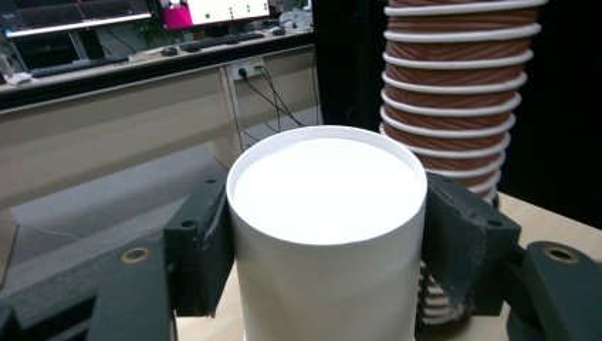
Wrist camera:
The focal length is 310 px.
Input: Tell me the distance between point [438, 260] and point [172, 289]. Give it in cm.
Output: Just about 7.1 cm.
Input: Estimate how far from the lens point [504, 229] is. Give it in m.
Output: Depth: 0.068 m.
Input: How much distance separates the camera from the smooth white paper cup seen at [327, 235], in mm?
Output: 74 mm, roughly.
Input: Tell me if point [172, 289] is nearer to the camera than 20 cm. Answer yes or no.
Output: yes
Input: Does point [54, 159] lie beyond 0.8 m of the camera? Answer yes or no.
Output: yes
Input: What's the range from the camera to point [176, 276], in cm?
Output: Looks like 7.1 cm.
